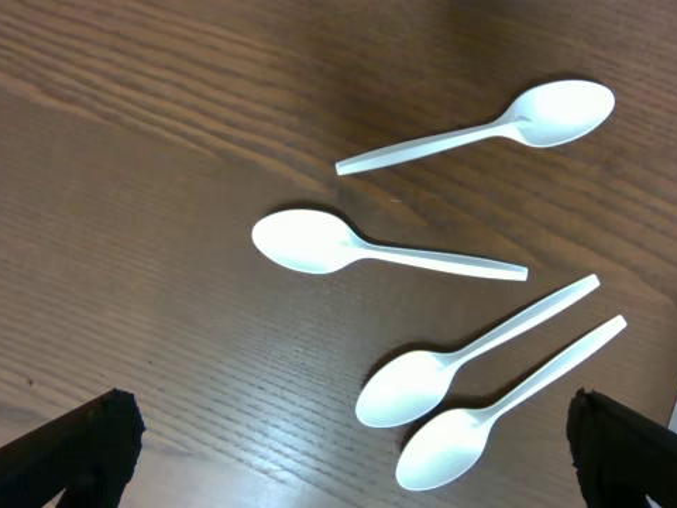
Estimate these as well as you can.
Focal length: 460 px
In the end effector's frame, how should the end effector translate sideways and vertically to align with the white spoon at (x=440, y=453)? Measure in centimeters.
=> 5.6 centimetres right / 15.8 centimetres down
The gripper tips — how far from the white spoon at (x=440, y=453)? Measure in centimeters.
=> 20.9 centimetres
